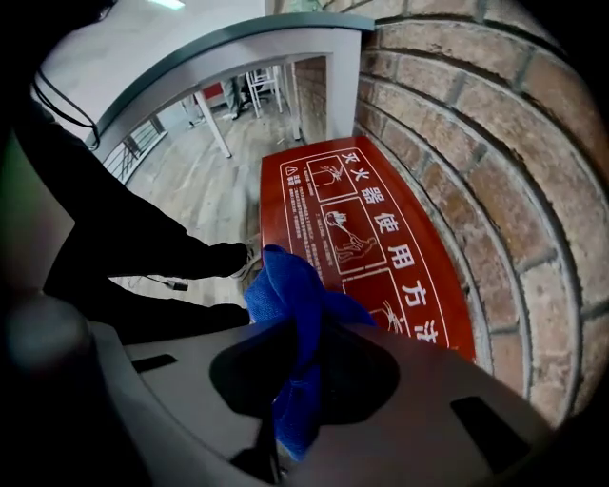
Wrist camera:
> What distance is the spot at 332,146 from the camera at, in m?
0.209
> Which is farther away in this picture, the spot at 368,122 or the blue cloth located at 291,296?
spot at 368,122
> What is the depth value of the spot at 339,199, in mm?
163
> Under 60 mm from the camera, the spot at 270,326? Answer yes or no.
No
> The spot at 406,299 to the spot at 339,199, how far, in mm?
126
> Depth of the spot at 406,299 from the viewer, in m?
0.110
